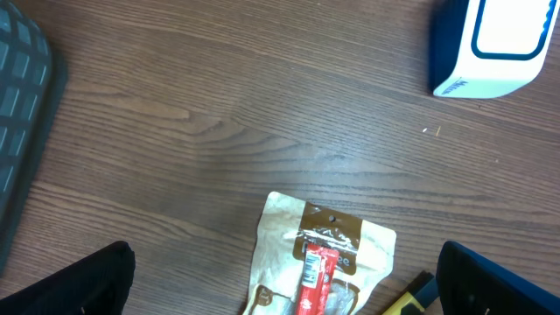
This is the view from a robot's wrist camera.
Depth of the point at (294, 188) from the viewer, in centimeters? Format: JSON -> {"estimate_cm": 33.1}
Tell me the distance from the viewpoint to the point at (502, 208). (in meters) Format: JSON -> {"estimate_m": 0.336}
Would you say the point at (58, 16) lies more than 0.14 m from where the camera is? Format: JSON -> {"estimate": true}
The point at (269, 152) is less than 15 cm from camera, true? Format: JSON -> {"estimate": false}
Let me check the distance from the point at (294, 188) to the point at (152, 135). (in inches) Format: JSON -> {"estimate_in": 7.0}
